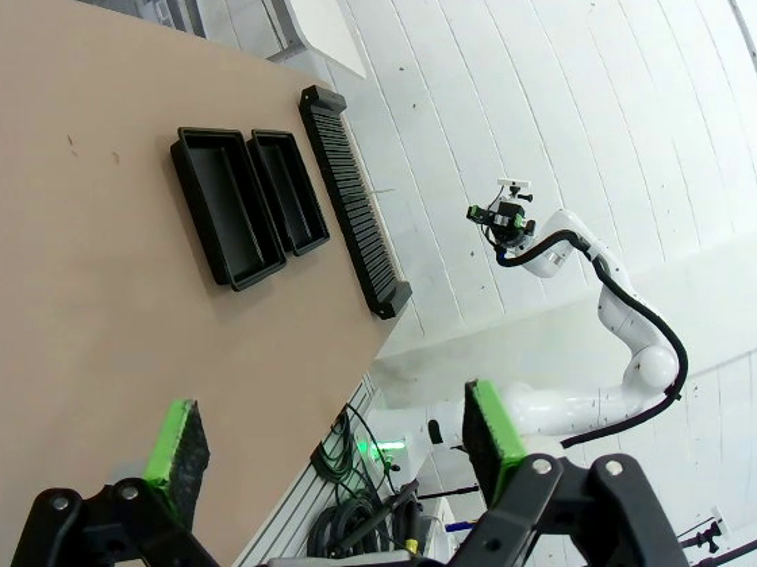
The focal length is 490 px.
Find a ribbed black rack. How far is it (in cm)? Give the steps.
Location: (385, 293)
Edges: (315, 86), (395, 314)
Span in the image = sqrt((395 - 315)**2 + (314 - 86)**2) = 242 px
True span ~ 47.2 cm
Depth = focal length * true span / span in the image = 490 * 47.2 / 242 = 95.6 cm
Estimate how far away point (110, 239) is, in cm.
39.7
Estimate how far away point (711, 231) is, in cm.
170.5
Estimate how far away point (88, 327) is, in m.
0.347
